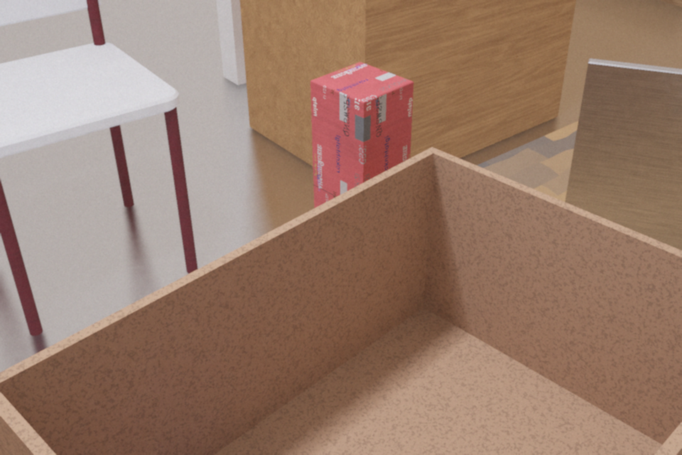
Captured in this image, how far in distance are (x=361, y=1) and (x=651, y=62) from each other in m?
1.60

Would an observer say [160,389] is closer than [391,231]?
Yes

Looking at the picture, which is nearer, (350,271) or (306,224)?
(306,224)

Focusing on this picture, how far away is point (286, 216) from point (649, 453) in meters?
1.57

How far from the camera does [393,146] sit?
735mm

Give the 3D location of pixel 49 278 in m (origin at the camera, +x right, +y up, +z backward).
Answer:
(-0.701, -0.122, -1.893)

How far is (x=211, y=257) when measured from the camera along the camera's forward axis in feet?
6.44

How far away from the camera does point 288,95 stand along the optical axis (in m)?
2.31

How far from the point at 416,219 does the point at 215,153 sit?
1.81 metres

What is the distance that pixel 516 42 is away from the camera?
7.570 feet

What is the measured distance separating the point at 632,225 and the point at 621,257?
240 mm

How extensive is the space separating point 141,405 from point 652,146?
50.6 centimetres

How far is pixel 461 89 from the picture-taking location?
2244mm

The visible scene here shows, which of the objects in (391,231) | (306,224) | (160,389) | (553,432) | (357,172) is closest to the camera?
(160,389)

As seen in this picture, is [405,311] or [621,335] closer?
[621,335]

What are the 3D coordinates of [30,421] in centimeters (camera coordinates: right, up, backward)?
(-18.4, -11.5, -46.7)

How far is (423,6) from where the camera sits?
6.596 feet

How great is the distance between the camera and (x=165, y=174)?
231.3 centimetres

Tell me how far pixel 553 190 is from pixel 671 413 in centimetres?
39.7

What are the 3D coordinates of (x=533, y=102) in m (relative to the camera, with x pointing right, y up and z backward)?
(0.610, 0.397, -2.493)

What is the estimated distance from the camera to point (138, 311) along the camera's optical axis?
49.5cm

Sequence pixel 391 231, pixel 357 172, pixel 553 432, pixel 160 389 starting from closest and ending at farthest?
pixel 160 389 < pixel 553 432 < pixel 391 231 < pixel 357 172

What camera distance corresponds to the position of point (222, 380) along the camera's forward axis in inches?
22.91
